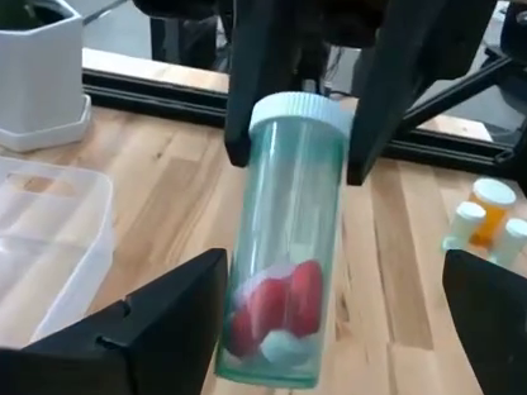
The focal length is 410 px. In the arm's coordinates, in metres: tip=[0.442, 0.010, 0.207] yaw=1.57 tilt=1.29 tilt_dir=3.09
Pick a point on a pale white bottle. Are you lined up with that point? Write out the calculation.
Pale white bottle: pixel (469, 218)
Where the gripper would land if it went straight down: below the image
Error right in the image: about 0.187 m
Error up in the image: about 0.257 m
Image right, in the arm's axes = (cos(yaw), sin(yaw)) = (cos(1.57), sin(1.57)) = (0.001, 1.000)
Image up, in the arm's axes = (-sin(yaw), cos(yaw)) = (-1.000, 0.001)
Move = error right * image right + error up * image up = 0.187 * (0.001, 1.000) + 0.257 * (-1.000, 0.001) = (-0.257, 0.187) m
New position = tip + move = (0.442, 0.010) + (-0.257, 0.187) = (0.185, 0.197) m
Length of the move = sqrt((-0.257)^2 + 0.187^2) = 0.318 m
Lined up (within 0.02 m)? 0.318 >= 0.02, so no
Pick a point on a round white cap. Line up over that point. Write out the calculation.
Round white cap: pixel (494, 193)
Where the gripper would land if it went straight down: below the image
Error right in the image: about 0.222 m
Error up in the image: about 0.289 m
Image right, in the arm's axes = (cos(yaw), sin(yaw)) = (cos(1.57), sin(1.57)) = (0.001, 1.000)
Image up, in the arm's axes = (-sin(yaw), cos(yaw)) = (-1.000, 0.001)
Move = error right * image right + error up * image up = 0.222 * (0.001, 1.000) + 0.289 * (-1.000, 0.001) = (-0.289, 0.222) m
New position = tip + move = (0.442, 0.010) + (-0.289, 0.222) = (0.153, 0.232) m
Length of the move = sqrt((-0.289)^2 + 0.222^2) = 0.364 m
Lined up before the move (within 0.02 m)? 0.364 >= 0.02, so no
